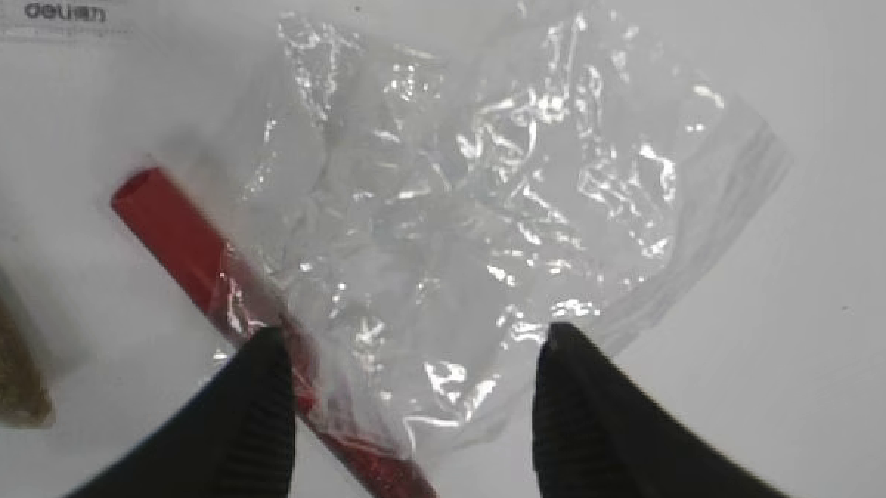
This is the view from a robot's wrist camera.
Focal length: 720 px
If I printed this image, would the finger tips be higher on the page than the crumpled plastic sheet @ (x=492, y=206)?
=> no
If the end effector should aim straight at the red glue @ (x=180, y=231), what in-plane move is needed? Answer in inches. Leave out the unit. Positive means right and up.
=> [-1.9, 0.1]
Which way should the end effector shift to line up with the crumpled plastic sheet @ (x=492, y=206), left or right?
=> right
